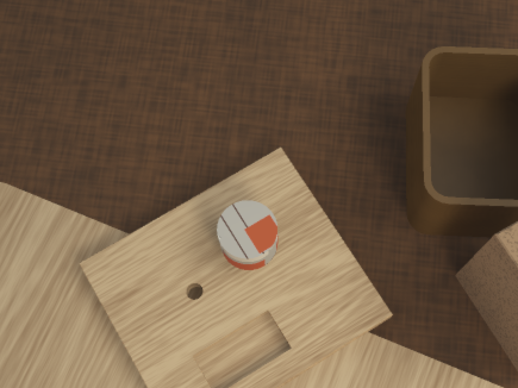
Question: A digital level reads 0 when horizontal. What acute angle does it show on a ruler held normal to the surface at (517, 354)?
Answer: 0 degrees

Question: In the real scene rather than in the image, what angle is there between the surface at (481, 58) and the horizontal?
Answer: 88 degrees

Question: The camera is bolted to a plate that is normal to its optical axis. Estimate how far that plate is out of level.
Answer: 19 degrees

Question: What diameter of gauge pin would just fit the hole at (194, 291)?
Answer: 10 millimetres

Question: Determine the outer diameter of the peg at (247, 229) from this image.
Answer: 34 millimetres

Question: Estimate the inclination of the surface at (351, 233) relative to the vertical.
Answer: 90 degrees

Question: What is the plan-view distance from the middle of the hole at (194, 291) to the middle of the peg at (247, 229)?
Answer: 43 millimetres

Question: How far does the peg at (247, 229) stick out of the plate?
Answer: 28 millimetres

